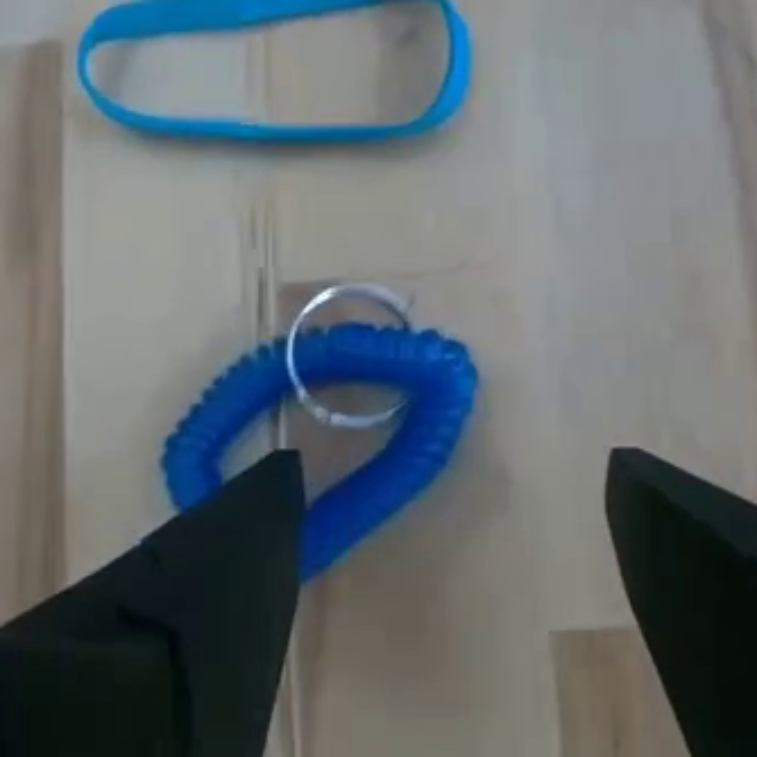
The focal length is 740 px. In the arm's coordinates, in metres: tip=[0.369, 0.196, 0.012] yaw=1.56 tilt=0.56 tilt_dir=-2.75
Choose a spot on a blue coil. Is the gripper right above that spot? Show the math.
Blue coil: at (352, 352)
Where the gripper would land: (486, 471)
Gap right in the image ≈ -0.021 m
Gap up in the image ≈ 0.020 m
Image right, in the arm's axes = (cos(yaw), sin(yaw)) = (cos(1.56), sin(1.56)) = (0.011, 1.000)
Image up, in the arm's axes = (-sin(yaw), cos(yaw)) = (-1.000, 0.011)
Move = gap right × image right + gap up × image up = -0.021 × (0.011, 1.000) + 0.020 × (-1.000, 0.011) = (-0.020, -0.021) m
Target = tip + move = (0.369, 0.196) + (-0.020, -0.021) = (0.349, 0.175) m
Length of the move = √((-0.020)² + (-0.021)²) = 0.029 m
Lined up (within 0.02 m)? 0.029 ≥ 0.02, so no
